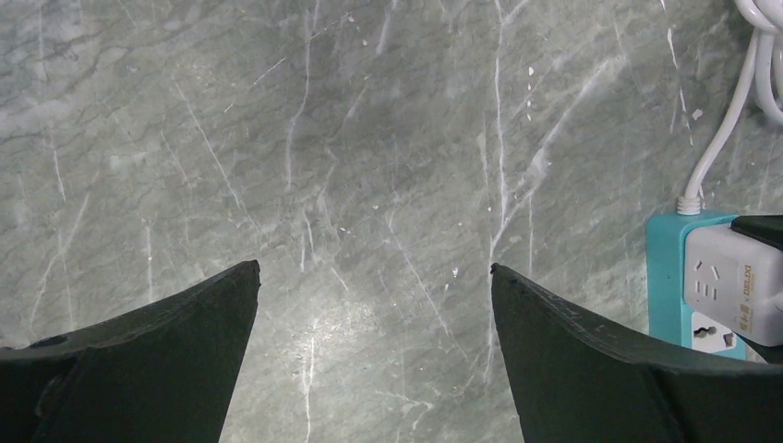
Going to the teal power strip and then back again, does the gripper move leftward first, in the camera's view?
no
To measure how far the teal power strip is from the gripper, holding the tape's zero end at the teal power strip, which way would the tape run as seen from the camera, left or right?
left
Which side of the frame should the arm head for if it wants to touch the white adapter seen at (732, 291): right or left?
right
